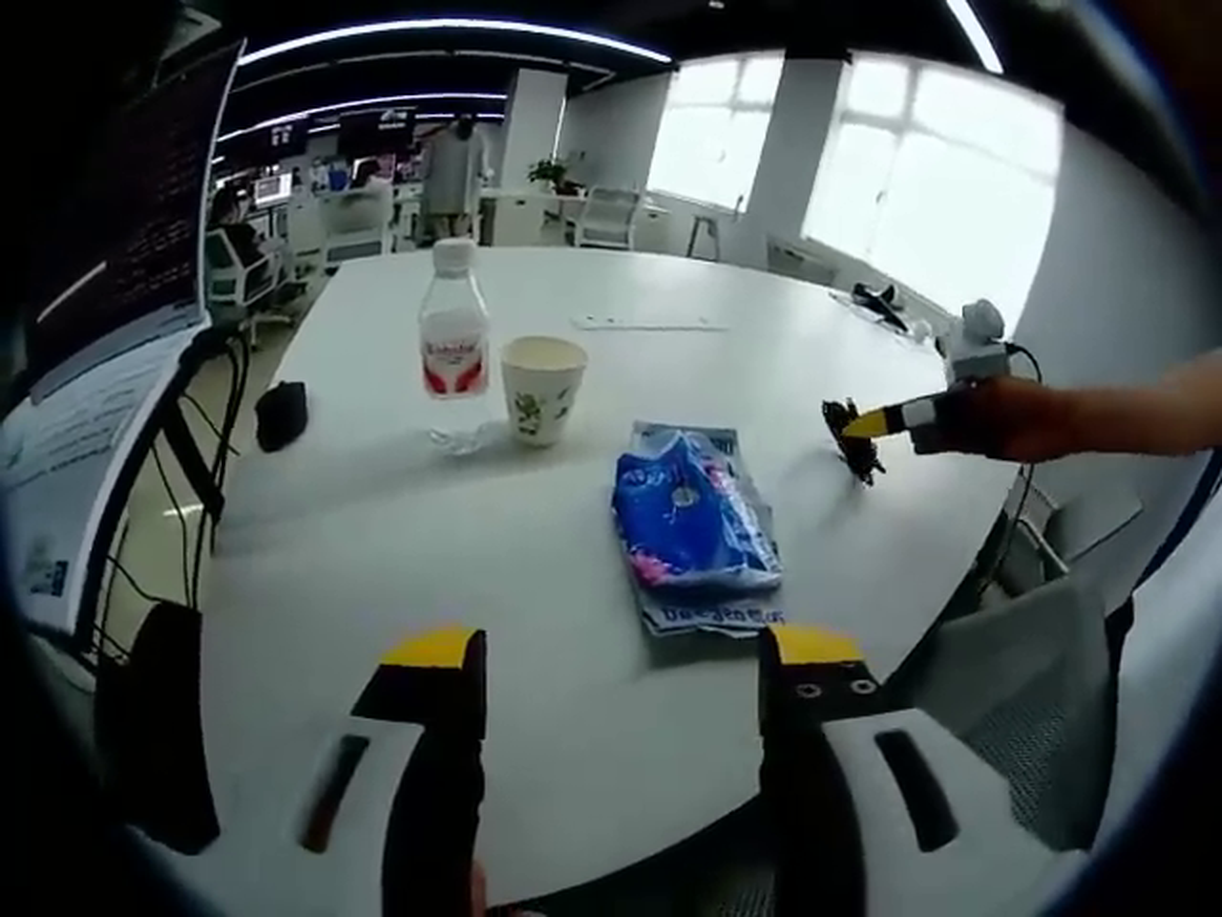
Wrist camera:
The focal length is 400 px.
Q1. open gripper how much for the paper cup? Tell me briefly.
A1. The paper cup is roughly 6.0 cm across.

